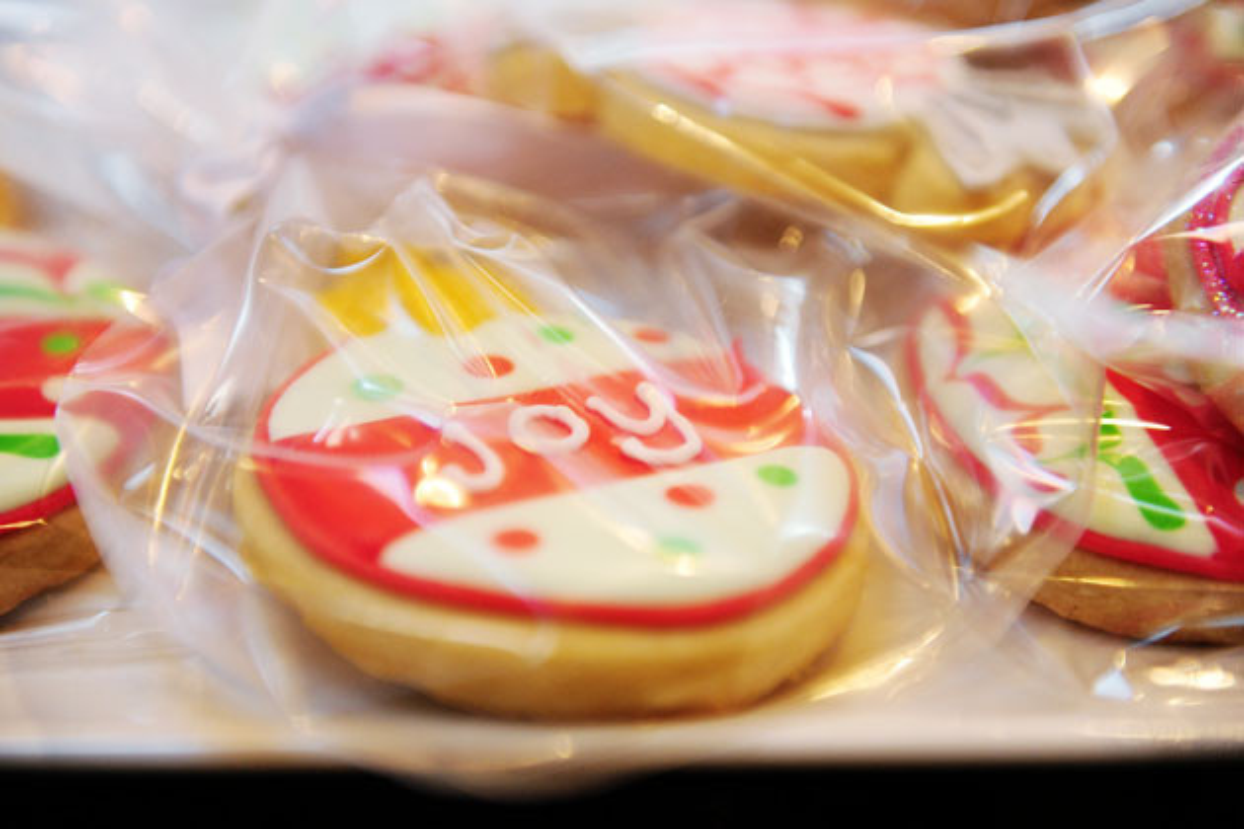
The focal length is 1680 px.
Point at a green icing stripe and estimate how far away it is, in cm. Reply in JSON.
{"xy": [1138, 478], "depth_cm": 20.7}
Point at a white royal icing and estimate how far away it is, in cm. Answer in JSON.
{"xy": [644, 533], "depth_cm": 18.5}
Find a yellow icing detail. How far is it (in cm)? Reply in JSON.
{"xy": [417, 291], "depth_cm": 22.1}
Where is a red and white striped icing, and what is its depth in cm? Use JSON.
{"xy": [557, 470], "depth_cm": 19.2}
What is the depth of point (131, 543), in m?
0.194
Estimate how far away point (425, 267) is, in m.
0.226
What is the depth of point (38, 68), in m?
0.266
